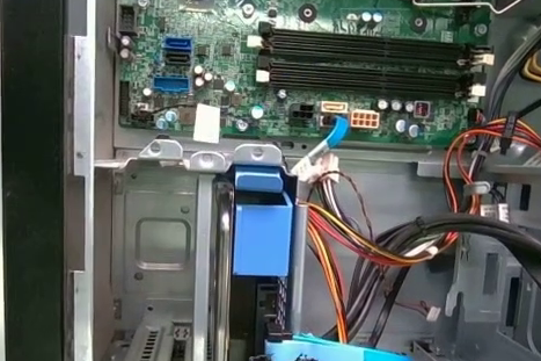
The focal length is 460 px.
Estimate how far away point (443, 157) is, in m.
0.333
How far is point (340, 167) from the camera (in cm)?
32.9
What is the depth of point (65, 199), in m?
0.150
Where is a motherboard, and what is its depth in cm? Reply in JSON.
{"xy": [277, 33], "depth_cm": 29.8}
